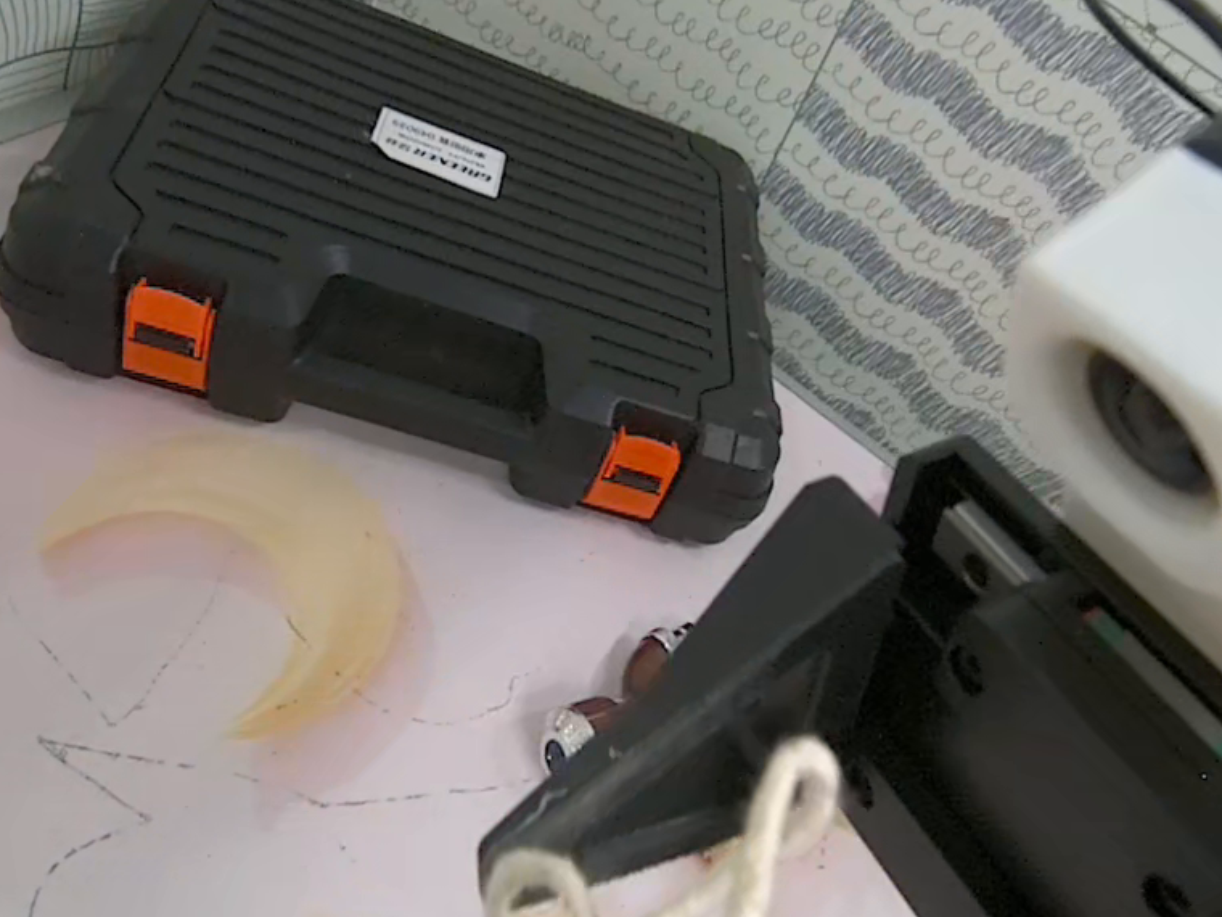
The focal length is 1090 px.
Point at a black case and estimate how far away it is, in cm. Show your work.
Position in the image: (537, 320)
Edges: (59, 133), (765, 337)
Span in the image = √((765 - 59)² + (337 - 133)²) = 735 px
True span ≈ 35.5 cm
Distance = focal length · true span / span in the image = 1090 · 35.5 / 735 = 52.6 cm
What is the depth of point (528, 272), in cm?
55.8
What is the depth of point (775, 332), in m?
0.787
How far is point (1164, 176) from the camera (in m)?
0.106
